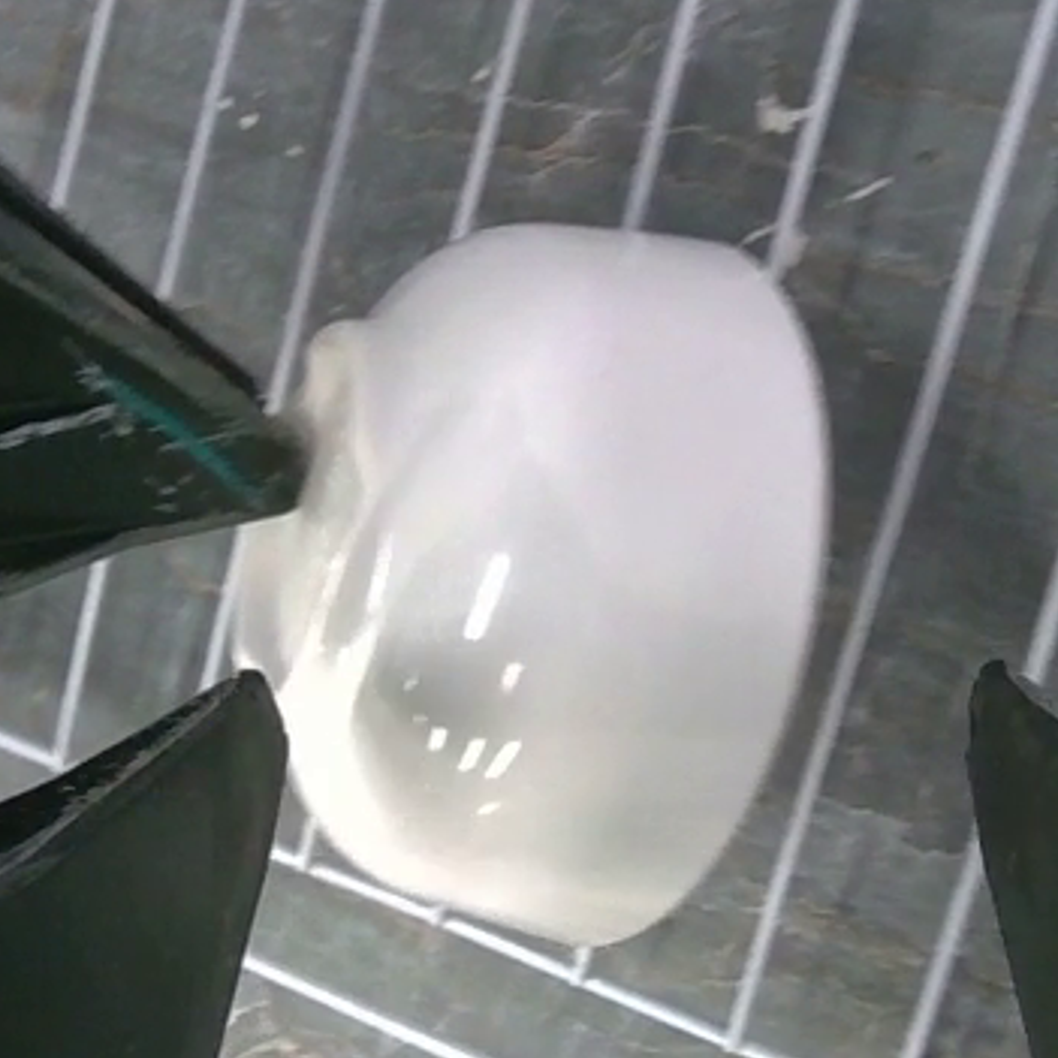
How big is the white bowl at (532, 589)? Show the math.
Actual size ≈ 9.9 cm
Edge pixels: (424, 896), (644, 236)
Size in the image = √((644 - 424)² + (896 - 236)²) = 696 px
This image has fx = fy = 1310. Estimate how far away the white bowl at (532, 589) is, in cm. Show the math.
Depth = focal length × actual size / size in the image = 1310 × 9.9 / 696 = 18.6 cm
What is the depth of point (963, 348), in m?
0.24
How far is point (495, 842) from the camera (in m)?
0.18
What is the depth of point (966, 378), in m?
0.24
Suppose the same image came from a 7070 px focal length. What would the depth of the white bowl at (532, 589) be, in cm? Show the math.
Depth = focal length × actual size / size in the image = 7070 × 9.9 / 696 = 100.6 cm
